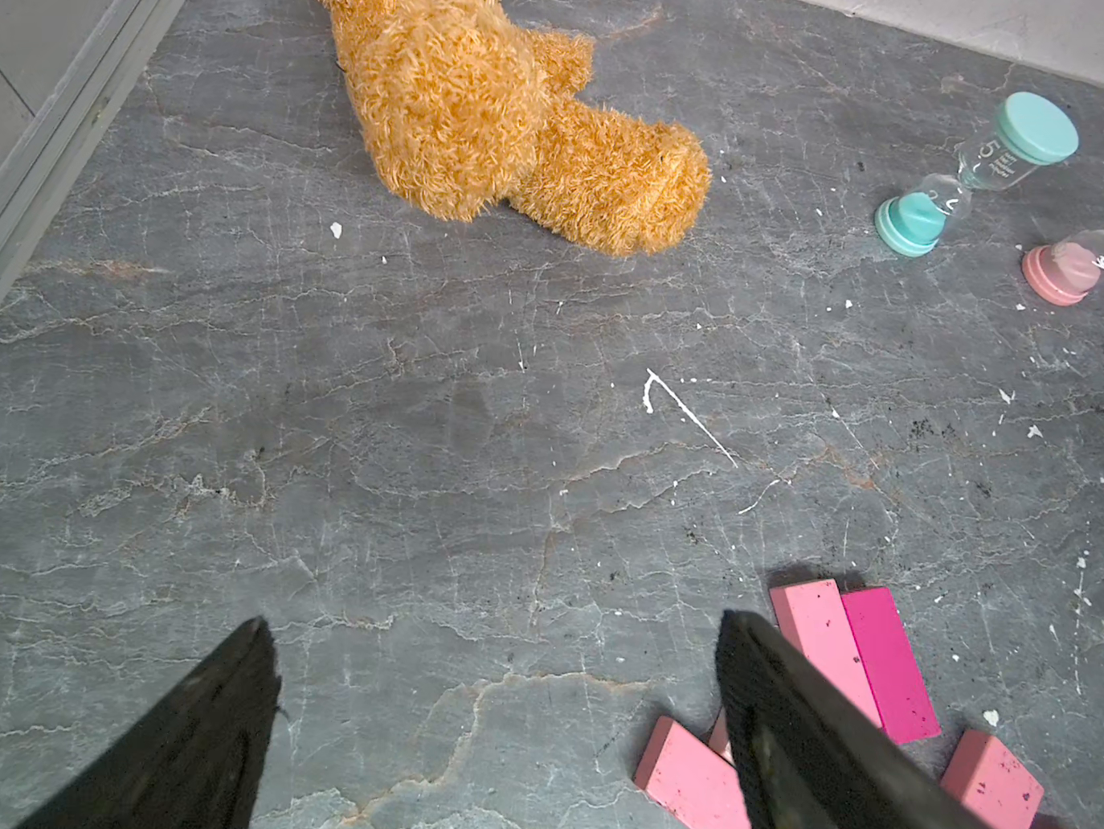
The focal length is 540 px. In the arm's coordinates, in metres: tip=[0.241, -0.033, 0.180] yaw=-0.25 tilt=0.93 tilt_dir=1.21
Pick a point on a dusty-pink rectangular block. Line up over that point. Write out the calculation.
Dusty-pink rectangular block: at (684, 777)
Going straight down, the gripper lands at: (449, 639)
Error right in the picture ≈ 0.100 m
Error up in the picture ≈ -0.050 m
Picture right, in the arm's axes = (cos(yaw), sin(yaw)) = (cos(-0.25), sin(-0.25)) = (0.969, -0.247)
Picture up, in the arm's axes = (-sin(yaw), cos(yaw)) = (0.247, 0.969)
Move = error right * picture right + error up * picture up = 0.100 * (0.969, -0.247) + (-0.050) * (0.247, 0.969) = (0.085, -0.073) m
Goal = tip + move = (0.241, -0.033) + (0.085, -0.073) = (0.326, -0.106) m
Length of the move = sqrt(0.085^2 + (-0.073)^2) = 0.112 m
Lined up to begin with (within 0.02 m)? 0.112 >= 0.02, so no
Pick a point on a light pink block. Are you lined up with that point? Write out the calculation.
Light pink block: at (989, 780)
Going straight down, the gripper lands at: (449, 639)
Error right in the picture ≈ 0.244 m
Error up in the picture ≈ -0.055 m
Picture right, in the arm's axes = (cos(yaw), sin(yaw)) = (cos(-0.25), sin(-0.25)) = (0.969, -0.247)
Picture up, in the arm's axes = (-sin(yaw), cos(yaw)) = (0.247, 0.969)
Move = error right * picture right + error up * picture up = 0.244 * (0.969, -0.247) + (-0.055) * (0.247, 0.969) = (0.223, -0.114) m
Goal = tip + move = (0.241, -0.033) + (0.223, -0.114) = (0.464, -0.147) m
Length of the move = sqrt(0.223^2 + (-0.114)^2) = 0.250 m
Lined up (within 0.02 m)? 0.250 >= 0.02, so no
